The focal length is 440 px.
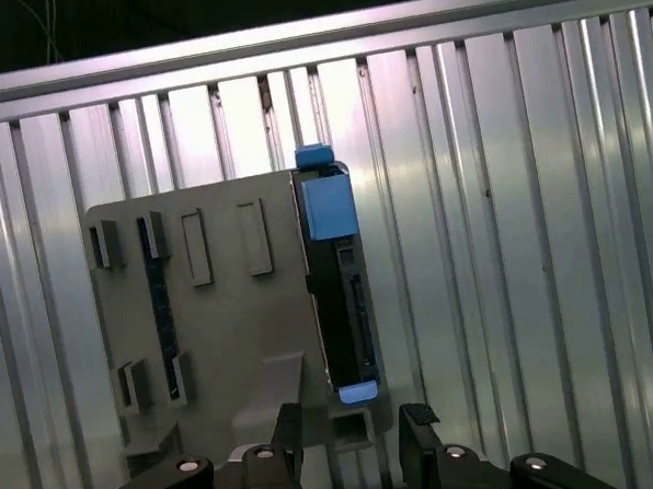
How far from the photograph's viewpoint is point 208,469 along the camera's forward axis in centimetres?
10.5

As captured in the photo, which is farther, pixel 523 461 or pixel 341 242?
pixel 341 242

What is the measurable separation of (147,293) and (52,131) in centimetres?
15.7

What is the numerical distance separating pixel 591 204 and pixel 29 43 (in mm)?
1401

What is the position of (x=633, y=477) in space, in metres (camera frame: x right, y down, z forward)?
(0.254, 0.193, 0.352)

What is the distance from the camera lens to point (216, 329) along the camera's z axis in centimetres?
33.6

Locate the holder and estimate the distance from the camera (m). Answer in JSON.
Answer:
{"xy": [218, 316], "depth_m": 0.336}

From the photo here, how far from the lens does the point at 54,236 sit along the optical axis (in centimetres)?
34.3

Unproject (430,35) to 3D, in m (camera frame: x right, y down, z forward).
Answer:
(0.082, -0.166, 0.348)

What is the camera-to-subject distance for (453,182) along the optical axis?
0.35 m

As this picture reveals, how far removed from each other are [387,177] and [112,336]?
25.1 centimetres

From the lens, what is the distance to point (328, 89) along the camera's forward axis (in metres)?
0.35

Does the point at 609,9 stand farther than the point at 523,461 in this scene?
Yes

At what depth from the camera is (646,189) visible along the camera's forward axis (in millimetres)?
353

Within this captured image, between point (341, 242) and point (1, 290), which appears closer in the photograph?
point (341, 242)

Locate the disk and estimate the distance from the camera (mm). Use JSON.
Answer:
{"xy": [343, 306], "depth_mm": 191}

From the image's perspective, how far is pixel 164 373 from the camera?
309 millimetres

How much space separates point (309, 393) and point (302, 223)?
0.642ft

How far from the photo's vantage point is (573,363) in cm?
35.1
